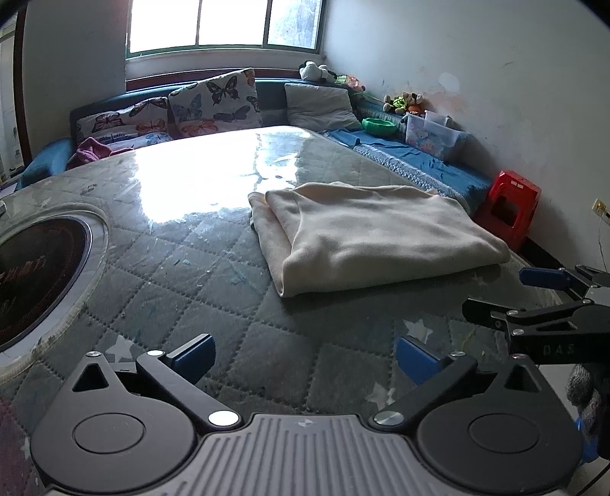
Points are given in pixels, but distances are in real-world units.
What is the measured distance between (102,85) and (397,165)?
1.97m

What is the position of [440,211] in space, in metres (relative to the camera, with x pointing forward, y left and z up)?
(0.317, -0.167, 0.071)

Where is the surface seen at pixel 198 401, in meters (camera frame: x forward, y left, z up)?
(0.068, 0.030, -0.037)

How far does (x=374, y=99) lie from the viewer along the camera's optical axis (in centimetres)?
210.1

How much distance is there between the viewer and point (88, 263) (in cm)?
22.3

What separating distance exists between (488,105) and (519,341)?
6.832 feet

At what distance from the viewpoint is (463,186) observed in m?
1.35

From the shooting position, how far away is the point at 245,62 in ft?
6.89

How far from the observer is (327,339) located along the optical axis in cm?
19.4

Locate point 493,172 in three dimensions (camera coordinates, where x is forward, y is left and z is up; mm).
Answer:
(1583, -1321, 676)

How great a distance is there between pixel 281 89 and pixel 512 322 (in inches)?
86.78

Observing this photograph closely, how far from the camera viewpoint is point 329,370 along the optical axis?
0.575ft

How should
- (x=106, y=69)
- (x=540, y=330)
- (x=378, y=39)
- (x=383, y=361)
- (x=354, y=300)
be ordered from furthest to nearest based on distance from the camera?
(x=378, y=39), (x=106, y=69), (x=354, y=300), (x=383, y=361), (x=540, y=330)

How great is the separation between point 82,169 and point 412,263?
1.981 feet

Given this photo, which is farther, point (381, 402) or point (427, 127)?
point (427, 127)

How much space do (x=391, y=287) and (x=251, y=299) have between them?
4.77 inches

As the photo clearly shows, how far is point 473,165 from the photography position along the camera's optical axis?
5.584 feet

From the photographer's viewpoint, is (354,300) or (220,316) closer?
(220,316)

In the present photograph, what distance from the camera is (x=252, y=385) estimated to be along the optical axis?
0.16 metres

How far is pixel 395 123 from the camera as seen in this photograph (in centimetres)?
191.0

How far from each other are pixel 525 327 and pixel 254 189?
33.9 centimetres

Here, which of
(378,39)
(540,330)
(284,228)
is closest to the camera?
(540,330)

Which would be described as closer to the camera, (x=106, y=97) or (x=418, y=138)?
(x=106, y=97)
